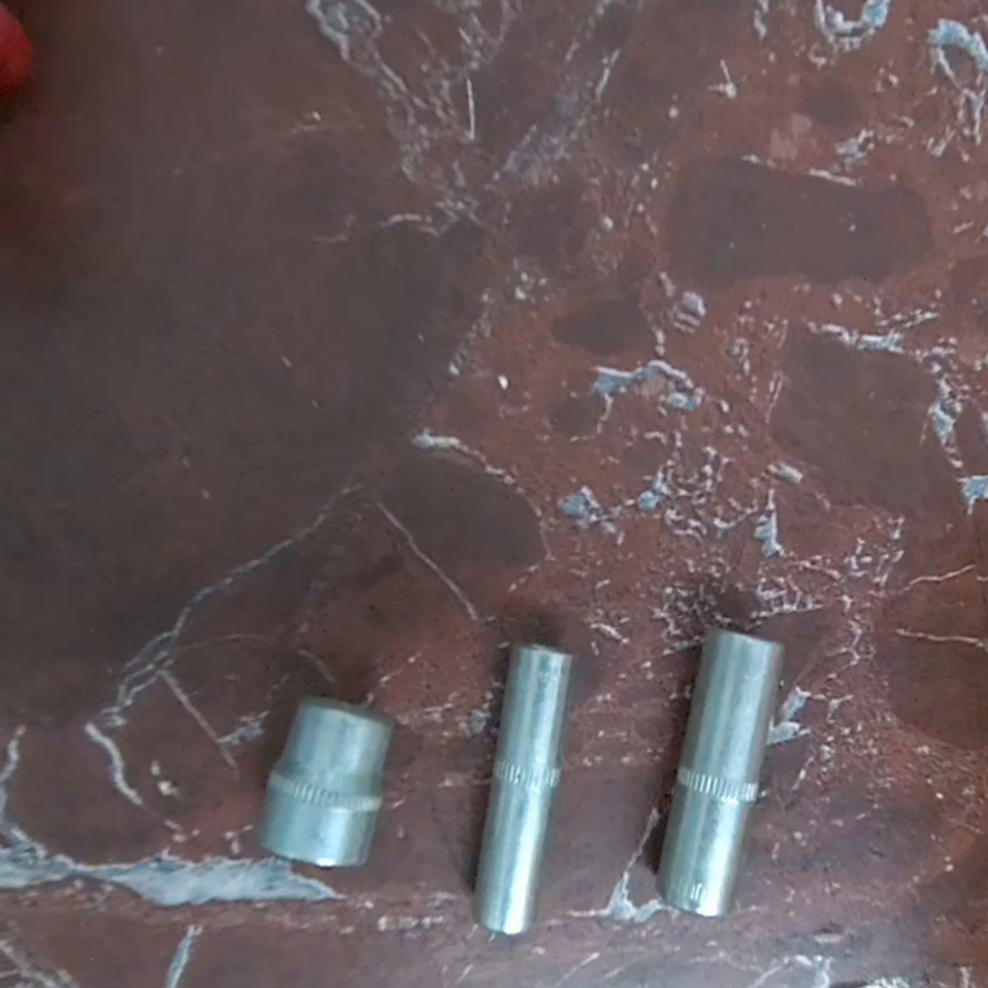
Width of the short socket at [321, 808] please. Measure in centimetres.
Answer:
Roughly 1.7 cm
